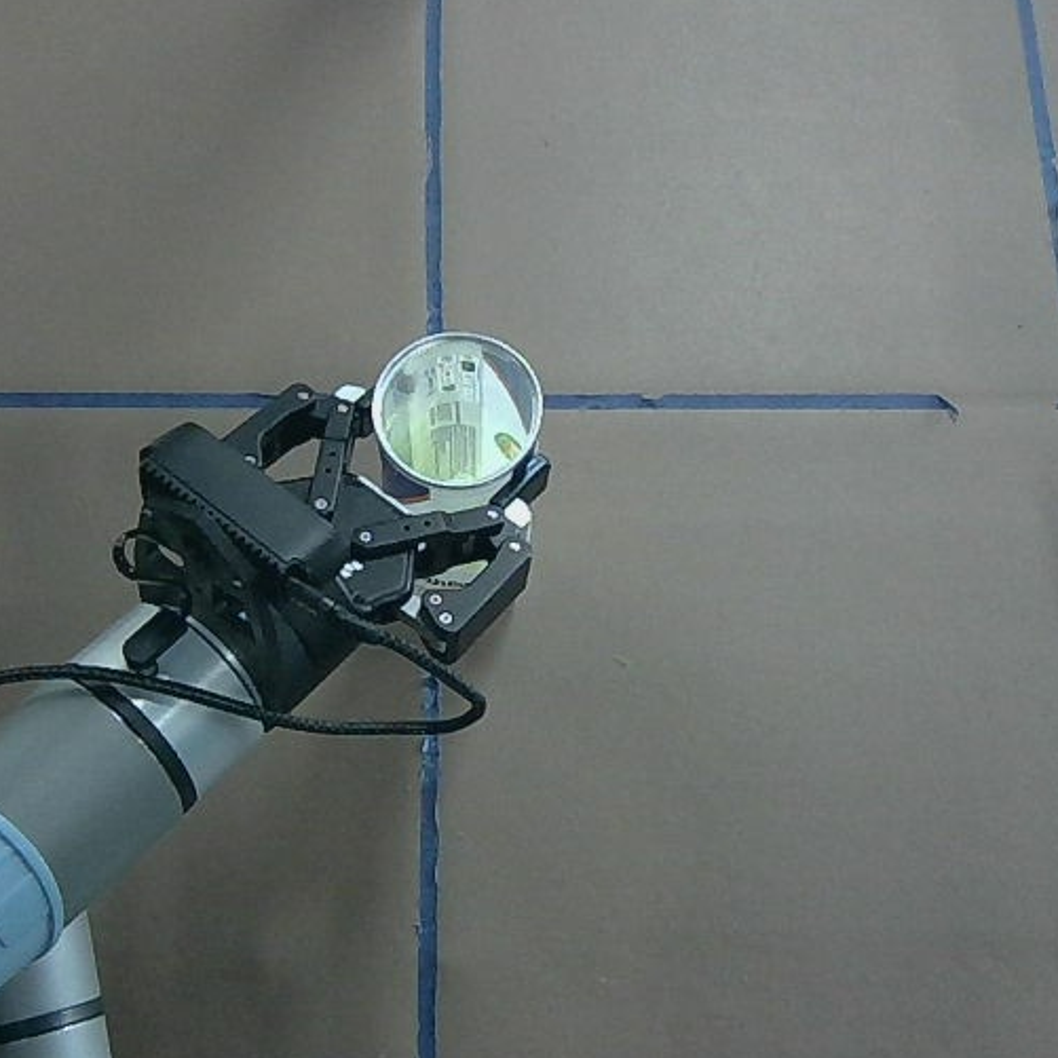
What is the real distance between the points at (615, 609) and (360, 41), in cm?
43.2
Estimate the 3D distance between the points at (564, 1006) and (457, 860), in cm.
9.4
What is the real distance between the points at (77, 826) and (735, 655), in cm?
42.6
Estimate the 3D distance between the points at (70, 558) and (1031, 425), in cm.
57.9
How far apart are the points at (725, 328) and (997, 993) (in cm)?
41.6
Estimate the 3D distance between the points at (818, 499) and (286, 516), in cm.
43.9
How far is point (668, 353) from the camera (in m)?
0.907
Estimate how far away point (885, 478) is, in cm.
88.5
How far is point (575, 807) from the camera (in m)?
0.808
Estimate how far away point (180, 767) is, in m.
0.560
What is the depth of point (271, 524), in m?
0.530
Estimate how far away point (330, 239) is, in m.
0.938
